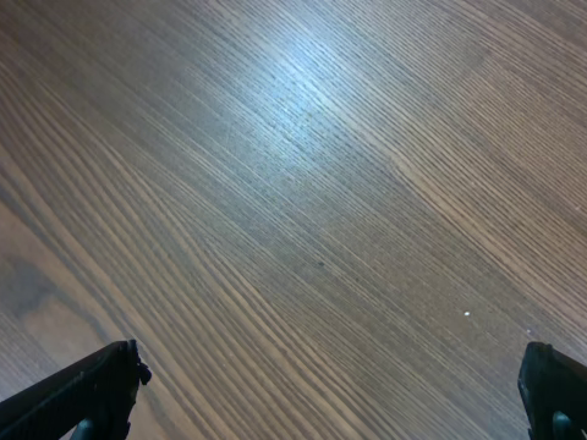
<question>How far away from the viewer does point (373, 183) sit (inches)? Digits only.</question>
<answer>10.4</answer>
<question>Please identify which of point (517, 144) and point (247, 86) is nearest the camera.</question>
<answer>point (517, 144)</answer>
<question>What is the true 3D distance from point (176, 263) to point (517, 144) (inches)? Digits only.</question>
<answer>9.7</answer>
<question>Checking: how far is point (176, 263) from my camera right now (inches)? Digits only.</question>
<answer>11.7</answer>
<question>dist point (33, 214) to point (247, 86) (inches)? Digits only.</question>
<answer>7.8</answer>
